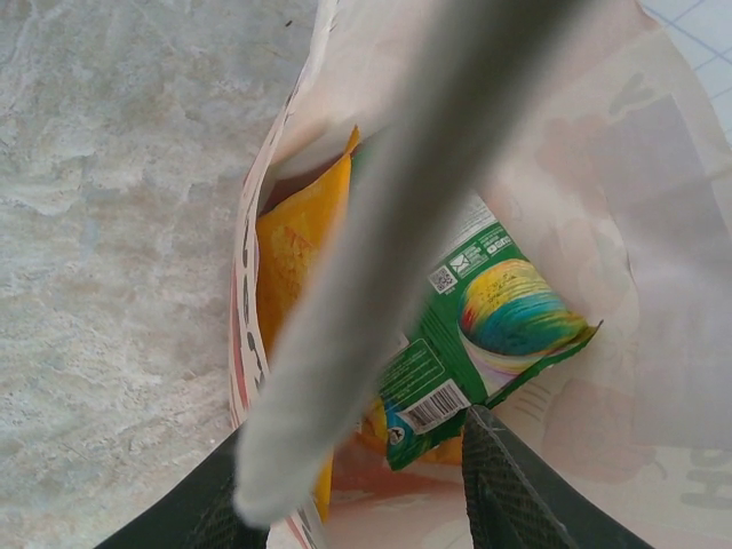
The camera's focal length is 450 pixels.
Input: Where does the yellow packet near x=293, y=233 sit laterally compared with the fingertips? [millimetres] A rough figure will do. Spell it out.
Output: Twenty-four millimetres to the left.
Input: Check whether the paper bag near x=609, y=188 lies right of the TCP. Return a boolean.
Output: True
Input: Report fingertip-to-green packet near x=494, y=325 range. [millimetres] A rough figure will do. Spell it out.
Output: One hundred forty-four millimetres.
